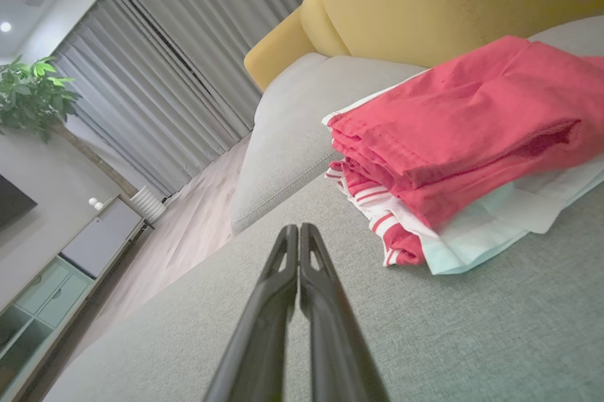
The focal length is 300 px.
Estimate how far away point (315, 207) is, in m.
0.35
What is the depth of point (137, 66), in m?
3.27
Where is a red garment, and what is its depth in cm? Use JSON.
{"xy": [520, 108], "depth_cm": 16.8}
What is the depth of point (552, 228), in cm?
16.3
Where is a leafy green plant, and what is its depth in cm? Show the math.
Position in the image: (34, 98)
Edges: (25, 129), (37, 60)
Span in pixels = √((37 − 25)² + (129 − 60)²) = 70 px
Physical span ≈ 64.7 cm
Distance from the camera = focal length × physical span / span in pixels = 300 × 64.7 / 70 = 277.3 cm
